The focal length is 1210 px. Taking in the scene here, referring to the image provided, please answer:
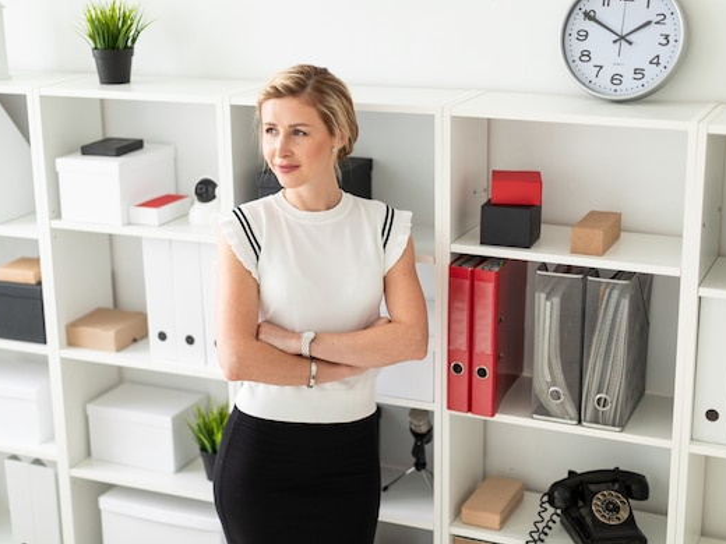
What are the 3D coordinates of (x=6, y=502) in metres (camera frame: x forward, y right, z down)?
(4.10, -1.22, 0.79)

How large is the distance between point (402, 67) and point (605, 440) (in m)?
1.12

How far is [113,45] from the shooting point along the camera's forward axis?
3292 mm

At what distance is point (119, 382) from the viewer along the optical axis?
150 inches

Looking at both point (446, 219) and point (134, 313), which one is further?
point (134, 313)

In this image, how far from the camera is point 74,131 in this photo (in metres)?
3.45

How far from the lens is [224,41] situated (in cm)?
338

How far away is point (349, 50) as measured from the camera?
10.6ft

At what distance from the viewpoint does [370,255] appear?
276 cm

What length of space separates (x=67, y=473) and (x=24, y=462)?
9.3 inches

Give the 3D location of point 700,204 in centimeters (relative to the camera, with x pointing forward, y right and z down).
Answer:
(263, 73, -15)

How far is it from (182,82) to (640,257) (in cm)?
135

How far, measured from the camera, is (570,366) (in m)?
2.90

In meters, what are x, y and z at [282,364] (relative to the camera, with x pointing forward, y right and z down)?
(2.68, -0.18, 0.21)

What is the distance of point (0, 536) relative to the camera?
3.92m

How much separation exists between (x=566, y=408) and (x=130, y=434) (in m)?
1.35

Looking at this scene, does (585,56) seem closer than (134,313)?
Yes

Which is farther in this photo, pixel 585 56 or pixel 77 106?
pixel 77 106

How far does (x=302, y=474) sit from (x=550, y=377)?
0.65 metres

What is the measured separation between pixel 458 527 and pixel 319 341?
2.53 feet

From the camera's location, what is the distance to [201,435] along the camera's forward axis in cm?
341
